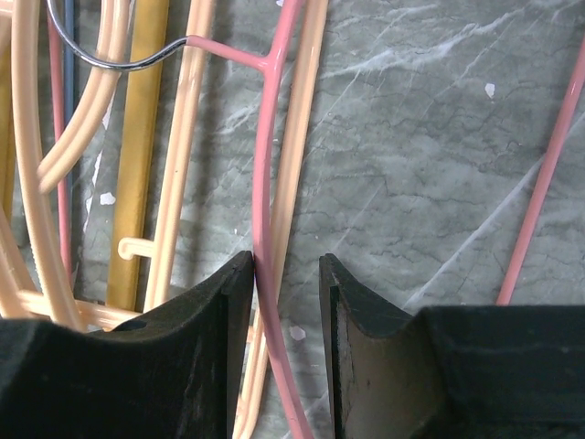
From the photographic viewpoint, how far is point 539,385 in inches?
1.34

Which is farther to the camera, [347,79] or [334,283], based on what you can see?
[347,79]

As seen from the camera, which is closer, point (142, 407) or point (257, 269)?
point (142, 407)

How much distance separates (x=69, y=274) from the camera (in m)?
0.179

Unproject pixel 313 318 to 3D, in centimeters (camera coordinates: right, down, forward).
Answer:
(0.7, 4.6, 16.3)

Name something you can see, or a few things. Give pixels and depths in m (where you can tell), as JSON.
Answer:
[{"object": "thin pink hanger", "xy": [266, 183]}, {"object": "peach bar", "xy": [291, 164], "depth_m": 0.155}]

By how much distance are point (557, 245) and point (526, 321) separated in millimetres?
133

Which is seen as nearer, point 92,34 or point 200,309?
point 200,309

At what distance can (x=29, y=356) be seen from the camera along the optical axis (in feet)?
0.101

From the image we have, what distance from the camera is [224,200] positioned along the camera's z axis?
0.165 meters

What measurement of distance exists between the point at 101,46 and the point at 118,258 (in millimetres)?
91

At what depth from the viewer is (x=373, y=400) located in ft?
0.206

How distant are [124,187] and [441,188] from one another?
13.9 cm

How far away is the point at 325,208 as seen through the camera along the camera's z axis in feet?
0.516

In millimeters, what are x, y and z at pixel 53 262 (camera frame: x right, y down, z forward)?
(-98, 18, 142)

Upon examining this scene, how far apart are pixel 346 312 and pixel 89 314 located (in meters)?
0.129

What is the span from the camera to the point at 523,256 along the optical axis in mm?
145

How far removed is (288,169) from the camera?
156 millimetres
